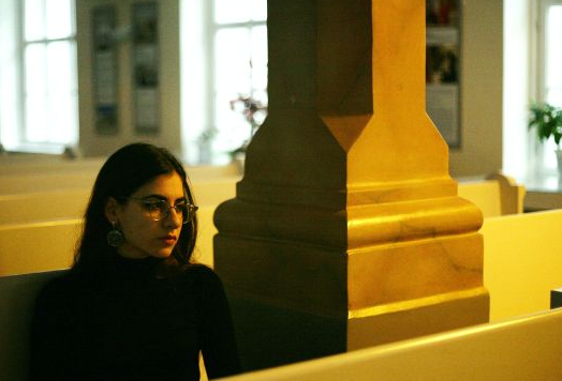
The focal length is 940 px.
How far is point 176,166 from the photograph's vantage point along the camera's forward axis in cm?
190

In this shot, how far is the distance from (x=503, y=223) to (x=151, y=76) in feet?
22.3

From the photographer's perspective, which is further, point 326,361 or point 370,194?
point 370,194

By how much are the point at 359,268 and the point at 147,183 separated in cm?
47

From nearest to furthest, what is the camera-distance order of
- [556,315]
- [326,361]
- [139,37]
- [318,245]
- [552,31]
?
[326,361] < [556,315] < [318,245] < [552,31] < [139,37]

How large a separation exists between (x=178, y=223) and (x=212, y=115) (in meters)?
7.40

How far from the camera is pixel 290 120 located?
2.11 metres

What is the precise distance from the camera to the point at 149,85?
9.28 meters

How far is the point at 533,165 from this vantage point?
6749 millimetres

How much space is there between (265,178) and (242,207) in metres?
0.09

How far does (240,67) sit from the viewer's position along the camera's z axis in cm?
893

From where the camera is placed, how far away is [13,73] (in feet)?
38.6

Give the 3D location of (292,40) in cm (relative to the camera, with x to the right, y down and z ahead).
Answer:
(2, -33, 207)

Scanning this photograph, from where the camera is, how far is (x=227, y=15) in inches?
354

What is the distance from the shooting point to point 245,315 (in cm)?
220

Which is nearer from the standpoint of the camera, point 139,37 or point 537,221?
point 537,221

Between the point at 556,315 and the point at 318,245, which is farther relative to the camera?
the point at 318,245

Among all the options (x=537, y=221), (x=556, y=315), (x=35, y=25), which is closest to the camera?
(x=556, y=315)

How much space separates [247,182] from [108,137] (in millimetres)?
7875

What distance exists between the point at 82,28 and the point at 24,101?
2.04 m

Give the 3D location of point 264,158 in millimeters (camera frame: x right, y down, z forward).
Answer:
(-38, -73, 2178)

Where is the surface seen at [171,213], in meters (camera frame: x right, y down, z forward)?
(-0.22, 0.05, 1.86)

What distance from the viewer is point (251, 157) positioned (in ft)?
7.27
